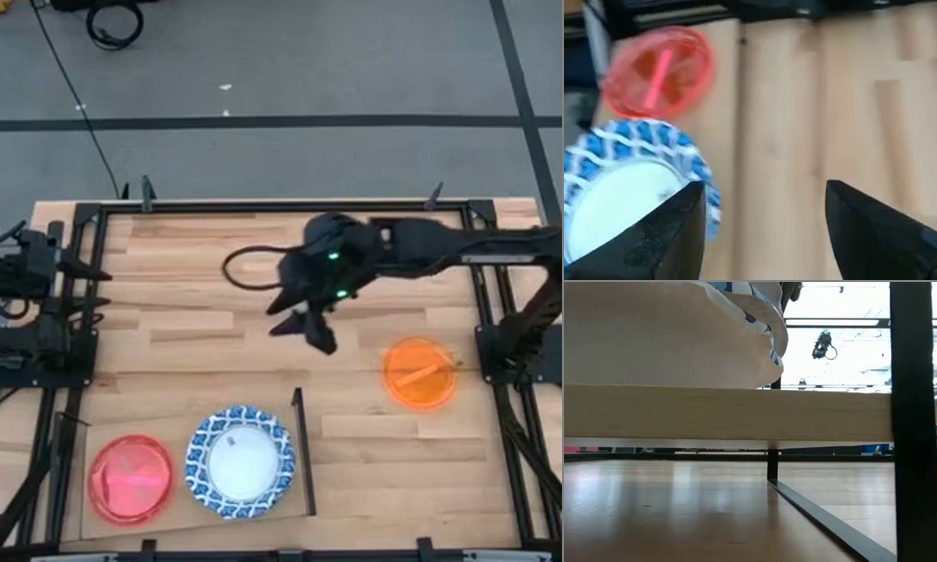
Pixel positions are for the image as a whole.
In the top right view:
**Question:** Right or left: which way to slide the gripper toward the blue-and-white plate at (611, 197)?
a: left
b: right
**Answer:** a: left

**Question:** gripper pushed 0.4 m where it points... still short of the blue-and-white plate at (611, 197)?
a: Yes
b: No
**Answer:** b: No

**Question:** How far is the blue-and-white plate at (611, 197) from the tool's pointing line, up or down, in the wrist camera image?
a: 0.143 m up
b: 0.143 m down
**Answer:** b: 0.143 m down

